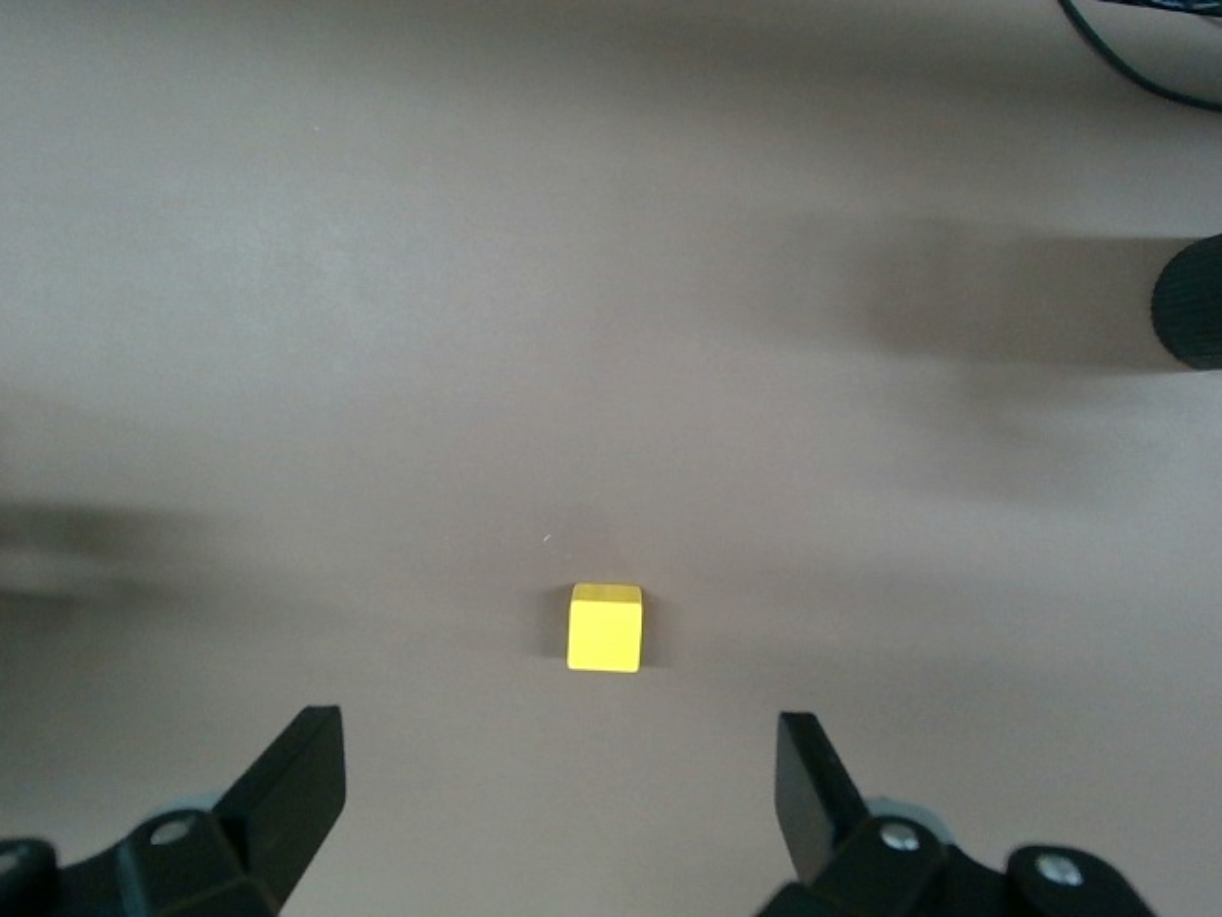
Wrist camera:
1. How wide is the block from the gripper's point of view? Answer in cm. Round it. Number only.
5
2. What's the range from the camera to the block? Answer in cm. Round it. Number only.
51
